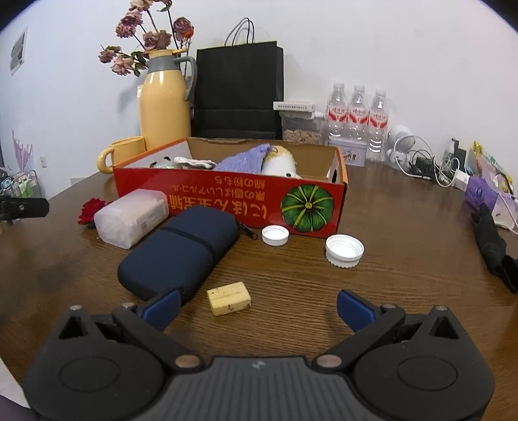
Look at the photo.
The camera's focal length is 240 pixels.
How wide is the pale yellow block, for grasping purposes? approx. 2.3cm
What's the end-to-end length of the pale yellow block? approx. 3.2cm
Range to the plush toy? approx. 33.9cm
What's the range from the camera to the red cardboard box? approx. 28.5cm
Straight-line distance, the purple cloth @ (243, 159) to the red cardboard box @ (226, 201)? approx. 11.8cm
